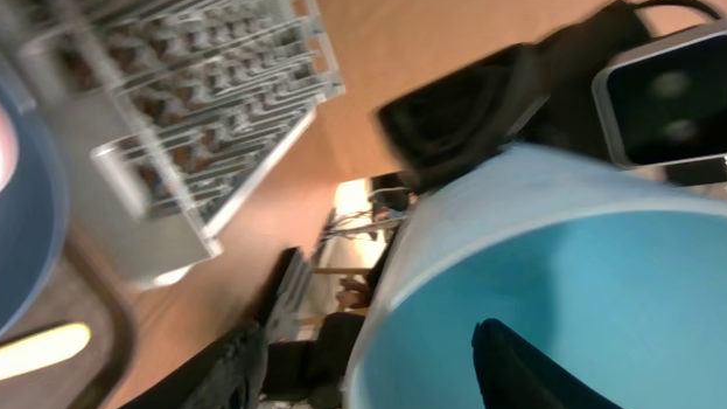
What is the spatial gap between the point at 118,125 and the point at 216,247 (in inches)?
4.31

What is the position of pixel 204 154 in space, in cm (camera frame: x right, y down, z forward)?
(-18.3, -5.7, 43.8)

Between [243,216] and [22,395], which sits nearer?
[22,395]

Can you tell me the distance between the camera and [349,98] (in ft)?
2.682

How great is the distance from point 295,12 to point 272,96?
0.574 feet

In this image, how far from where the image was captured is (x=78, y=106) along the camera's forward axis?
24.8 centimetres

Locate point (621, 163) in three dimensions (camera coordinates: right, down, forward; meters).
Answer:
(0.106, -0.017, 0.154)

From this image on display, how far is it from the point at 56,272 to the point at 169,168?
0.116m

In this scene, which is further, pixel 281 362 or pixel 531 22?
pixel 531 22

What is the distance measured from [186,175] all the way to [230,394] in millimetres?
368

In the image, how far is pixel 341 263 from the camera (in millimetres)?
2703

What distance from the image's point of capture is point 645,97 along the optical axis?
142mm

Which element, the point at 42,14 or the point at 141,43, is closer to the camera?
the point at 42,14

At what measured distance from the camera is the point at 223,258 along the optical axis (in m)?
0.453

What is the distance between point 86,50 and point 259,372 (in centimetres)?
23.7

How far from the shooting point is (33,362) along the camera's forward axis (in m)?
0.249

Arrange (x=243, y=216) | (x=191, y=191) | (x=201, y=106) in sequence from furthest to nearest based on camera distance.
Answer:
(x=243, y=216) > (x=201, y=106) > (x=191, y=191)

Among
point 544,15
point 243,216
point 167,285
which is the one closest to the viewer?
point 167,285

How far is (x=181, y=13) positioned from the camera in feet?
1.441

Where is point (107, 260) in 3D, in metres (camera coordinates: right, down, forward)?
(-0.209, 0.045, 0.309)

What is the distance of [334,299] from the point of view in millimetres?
2285

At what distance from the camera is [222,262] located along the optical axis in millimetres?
450

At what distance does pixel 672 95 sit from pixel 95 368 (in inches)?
15.36
